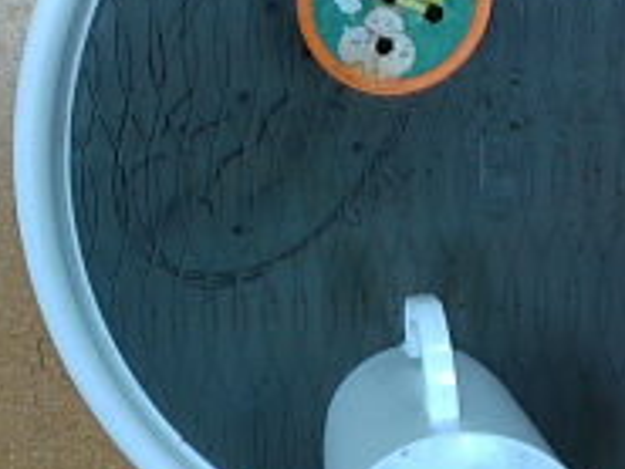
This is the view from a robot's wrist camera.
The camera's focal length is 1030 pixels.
> Find the depth of the point at (180, 453). Answer in centimeters. Roughly is fine.
Roughly 35 centimeters.
> what depth is the point at (440, 173) at
Answer in centimeters. Roughly is fine.
Its depth is about 33 centimeters.
> Depth to the point at (62, 217), please. Answer in centimeters. Roughly is fine.
Depth: 32 centimeters.
> Depth to the point at (386, 241), please. Answer in centimeters. Roughly is fine.
It's roughly 34 centimeters from the lens.
> What's the depth of the point at (403, 241) in this frame? Answer in centimeters. Roughly is fine.
That's 34 centimeters.
> Depth reading at the point at (339, 106)? Answer in centimeters. Roughly is fine.
Close to 32 centimeters.
> What's the depth to the point at (353, 268)? Answer in centimeters. Roughly is fine.
Estimated at 34 centimeters.
> How long would a straight line from the point at (403, 241) to the point at (62, 217) be? Answer in centimeters. Roughly is fine.
Approximately 11 centimeters.
